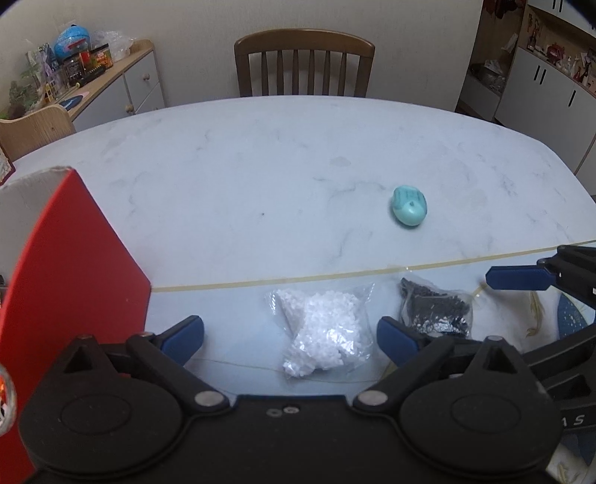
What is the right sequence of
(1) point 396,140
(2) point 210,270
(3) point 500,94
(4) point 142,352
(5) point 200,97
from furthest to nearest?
1. (3) point 500,94
2. (5) point 200,97
3. (1) point 396,140
4. (2) point 210,270
5. (4) point 142,352

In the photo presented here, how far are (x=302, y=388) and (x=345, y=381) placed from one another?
0.083 ft

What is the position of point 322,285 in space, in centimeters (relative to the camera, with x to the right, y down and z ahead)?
(2.0, 2.1, 18.7)

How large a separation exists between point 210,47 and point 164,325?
3.192ft

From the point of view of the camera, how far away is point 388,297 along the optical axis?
182mm

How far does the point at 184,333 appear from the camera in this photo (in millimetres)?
120

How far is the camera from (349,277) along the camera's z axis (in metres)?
0.190

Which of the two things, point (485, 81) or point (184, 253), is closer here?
point (184, 253)

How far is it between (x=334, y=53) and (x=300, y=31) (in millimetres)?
144

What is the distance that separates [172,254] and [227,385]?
107 millimetres

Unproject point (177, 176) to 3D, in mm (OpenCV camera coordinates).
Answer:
(-115, -78, 253)

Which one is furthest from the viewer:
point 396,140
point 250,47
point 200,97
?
point 200,97

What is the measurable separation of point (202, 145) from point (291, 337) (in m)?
0.232

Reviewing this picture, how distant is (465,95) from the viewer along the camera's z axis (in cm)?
205.5

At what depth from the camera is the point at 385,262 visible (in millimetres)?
198

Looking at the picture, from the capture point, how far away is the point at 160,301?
176mm

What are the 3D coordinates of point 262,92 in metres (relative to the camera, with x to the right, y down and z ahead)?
(-0.102, -0.547, 0.826)

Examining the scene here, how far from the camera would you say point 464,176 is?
0.268 m

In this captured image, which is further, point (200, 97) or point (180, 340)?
point (200, 97)

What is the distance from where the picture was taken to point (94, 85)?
0.436 metres

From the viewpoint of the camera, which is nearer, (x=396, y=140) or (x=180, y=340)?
(x=180, y=340)

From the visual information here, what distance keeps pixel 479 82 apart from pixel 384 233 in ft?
9.250

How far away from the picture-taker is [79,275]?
100 mm
